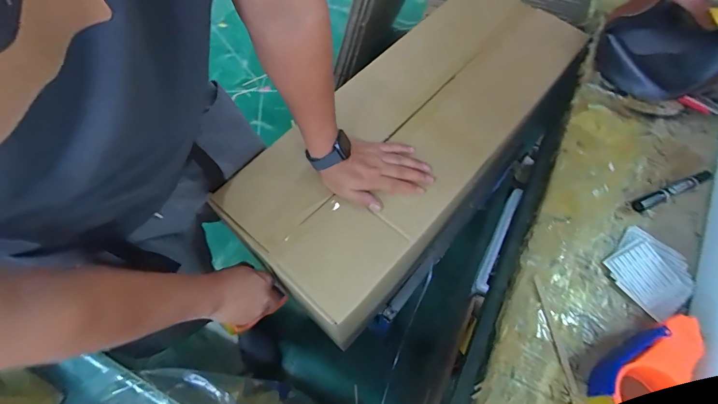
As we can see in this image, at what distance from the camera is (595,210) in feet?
1.83

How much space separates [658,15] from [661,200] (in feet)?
1.13

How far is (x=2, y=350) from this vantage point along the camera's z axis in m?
0.27

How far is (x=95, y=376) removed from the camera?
1.789 ft

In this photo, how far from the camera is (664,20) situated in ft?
2.10

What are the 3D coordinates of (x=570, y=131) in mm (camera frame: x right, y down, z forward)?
(356, -119, 621)

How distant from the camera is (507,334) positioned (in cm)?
48.5

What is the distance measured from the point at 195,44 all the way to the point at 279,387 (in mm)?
892

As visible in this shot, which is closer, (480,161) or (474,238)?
(480,161)

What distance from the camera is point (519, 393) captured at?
451 mm

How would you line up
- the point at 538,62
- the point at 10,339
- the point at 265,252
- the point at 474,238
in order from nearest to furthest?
the point at 10,339 < the point at 265,252 < the point at 538,62 < the point at 474,238

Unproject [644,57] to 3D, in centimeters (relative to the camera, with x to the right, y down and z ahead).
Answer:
(47.7, -24.1, 61.5)

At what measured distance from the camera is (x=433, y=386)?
3.384 feet

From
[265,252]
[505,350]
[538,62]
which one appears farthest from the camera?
[538,62]

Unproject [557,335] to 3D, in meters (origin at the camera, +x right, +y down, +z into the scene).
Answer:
(0.259, 0.174, 0.481)

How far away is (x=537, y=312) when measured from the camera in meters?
0.49

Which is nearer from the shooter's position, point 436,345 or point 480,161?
point 480,161

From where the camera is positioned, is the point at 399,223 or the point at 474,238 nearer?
the point at 399,223

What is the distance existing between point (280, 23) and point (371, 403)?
3.562ft

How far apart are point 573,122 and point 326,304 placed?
0.51 metres

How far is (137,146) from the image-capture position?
13.21 inches

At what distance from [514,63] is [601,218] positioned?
1.391ft

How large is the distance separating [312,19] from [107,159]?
0.779ft
